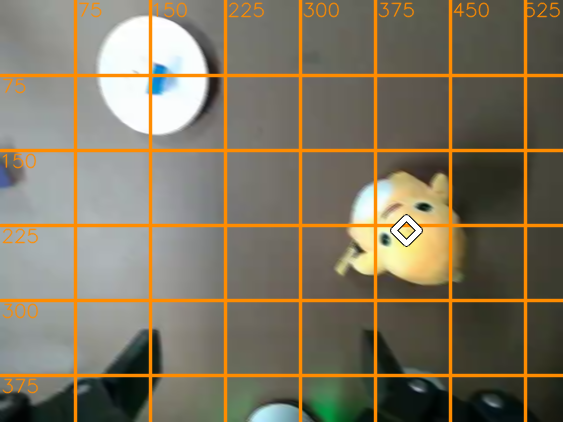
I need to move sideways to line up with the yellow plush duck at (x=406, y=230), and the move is 15.5 cm to the right.
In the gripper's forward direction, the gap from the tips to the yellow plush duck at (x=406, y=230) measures 25.0 cm.
